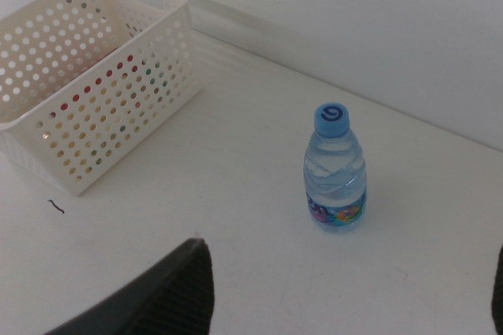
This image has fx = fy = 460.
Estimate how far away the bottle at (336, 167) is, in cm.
46.0
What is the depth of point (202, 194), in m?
0.56
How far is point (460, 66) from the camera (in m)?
0.55
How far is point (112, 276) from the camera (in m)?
0.49
